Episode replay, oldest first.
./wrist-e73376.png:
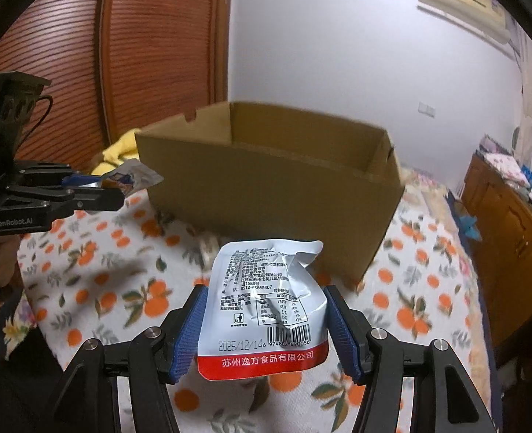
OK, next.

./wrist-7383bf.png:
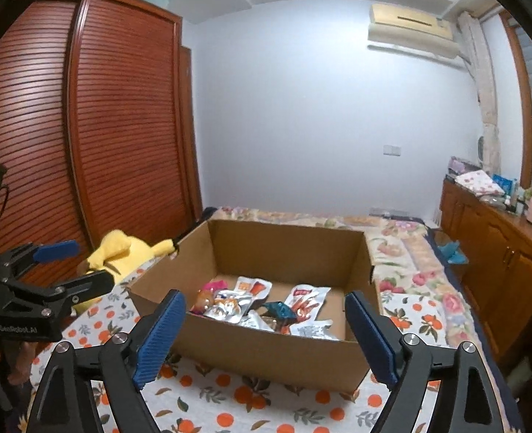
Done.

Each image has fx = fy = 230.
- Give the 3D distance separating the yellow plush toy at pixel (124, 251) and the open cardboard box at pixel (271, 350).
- I get 67.3 cm.
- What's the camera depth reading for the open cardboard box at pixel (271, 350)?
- Somewhere near 19.7 cm.
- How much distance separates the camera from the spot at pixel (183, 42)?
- The camera is 173.8 cm from the spot at pixel (183, 42).
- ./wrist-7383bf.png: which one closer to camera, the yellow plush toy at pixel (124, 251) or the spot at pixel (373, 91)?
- Should be the yellow plush toy at pixel (124, 251).
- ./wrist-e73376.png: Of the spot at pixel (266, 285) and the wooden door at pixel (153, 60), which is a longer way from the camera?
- Probably the wooden door at pixel (153, 60).
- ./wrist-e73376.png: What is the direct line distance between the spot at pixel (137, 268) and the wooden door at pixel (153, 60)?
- ~98.3 cm
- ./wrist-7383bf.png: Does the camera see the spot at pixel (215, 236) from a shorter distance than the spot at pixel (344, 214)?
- Yes.
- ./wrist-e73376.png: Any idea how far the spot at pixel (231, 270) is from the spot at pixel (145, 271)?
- 15.8 cm or so.
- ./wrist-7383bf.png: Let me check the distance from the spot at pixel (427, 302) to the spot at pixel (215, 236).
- Somewhere around 44.9 cm.
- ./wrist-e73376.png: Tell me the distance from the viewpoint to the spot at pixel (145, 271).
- That's 22.1 cm.
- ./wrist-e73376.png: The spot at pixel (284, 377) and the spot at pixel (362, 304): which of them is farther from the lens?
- The spot at pixel (362, 304) is further away.
